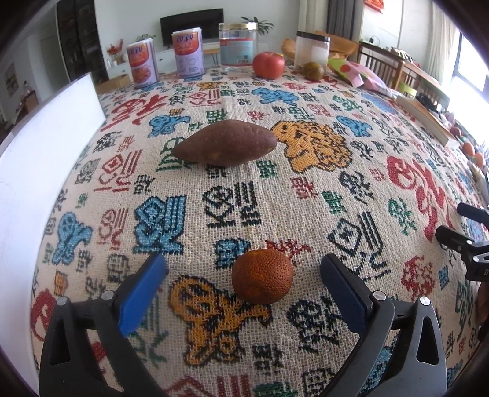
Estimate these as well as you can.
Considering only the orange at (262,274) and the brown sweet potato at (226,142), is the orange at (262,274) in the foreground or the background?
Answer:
The foreground.
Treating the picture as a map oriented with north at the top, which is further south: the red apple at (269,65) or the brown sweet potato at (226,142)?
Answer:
The brown sweet potato.
